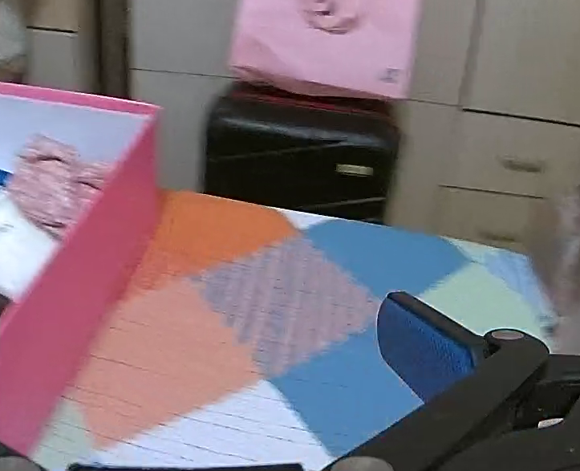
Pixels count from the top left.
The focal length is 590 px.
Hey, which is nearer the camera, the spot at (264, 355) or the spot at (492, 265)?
the spot at (264, 355)

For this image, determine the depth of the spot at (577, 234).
118.8 centimeters

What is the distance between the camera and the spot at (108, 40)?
135.5 centimeters

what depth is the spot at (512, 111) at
119.6 centimeters

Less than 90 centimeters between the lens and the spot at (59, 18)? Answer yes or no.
no

